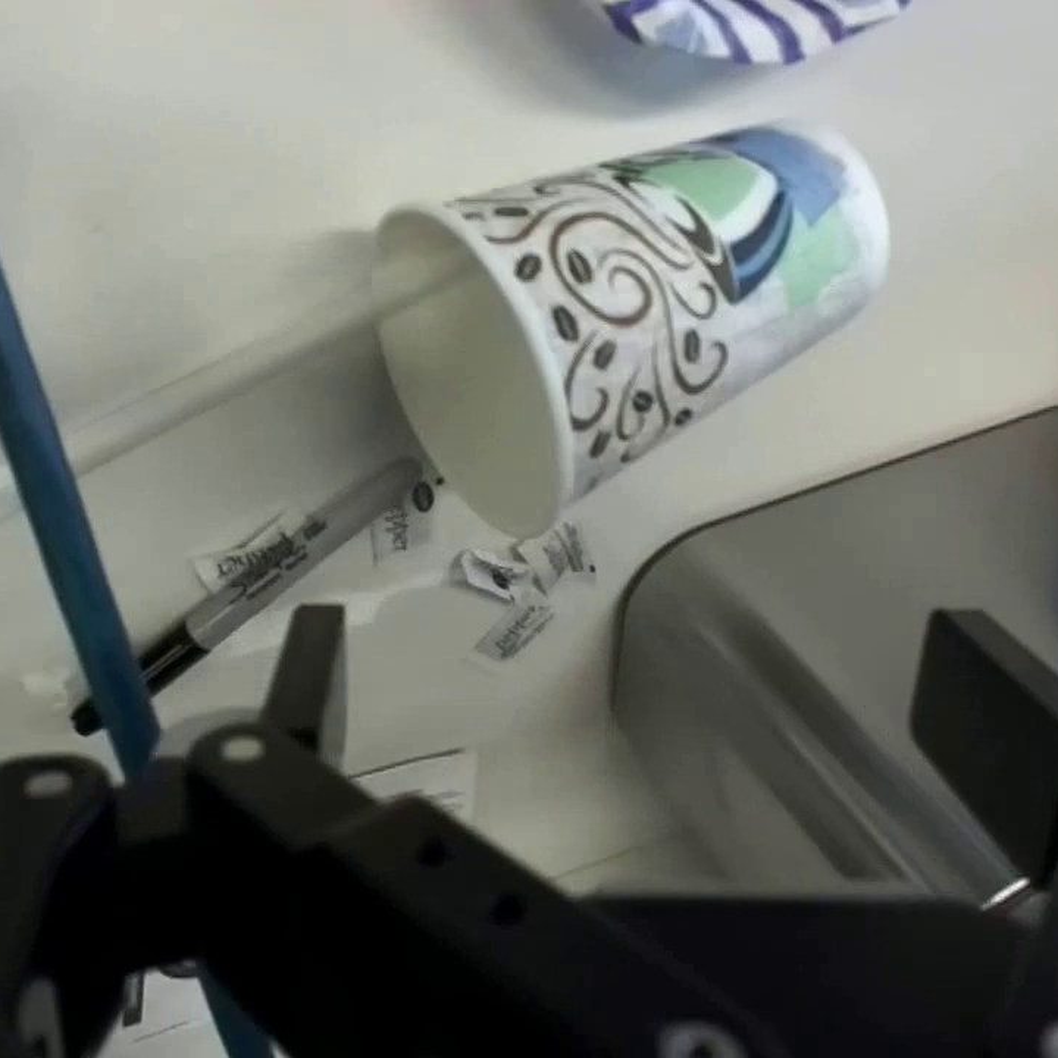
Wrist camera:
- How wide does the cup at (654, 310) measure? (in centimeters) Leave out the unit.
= 6.5
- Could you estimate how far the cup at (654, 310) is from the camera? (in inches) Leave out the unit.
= 9.3
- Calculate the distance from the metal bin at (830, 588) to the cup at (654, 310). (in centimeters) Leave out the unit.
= 18.5
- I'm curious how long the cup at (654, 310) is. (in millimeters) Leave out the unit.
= 130
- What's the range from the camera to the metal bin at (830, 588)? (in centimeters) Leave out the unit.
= 38.0
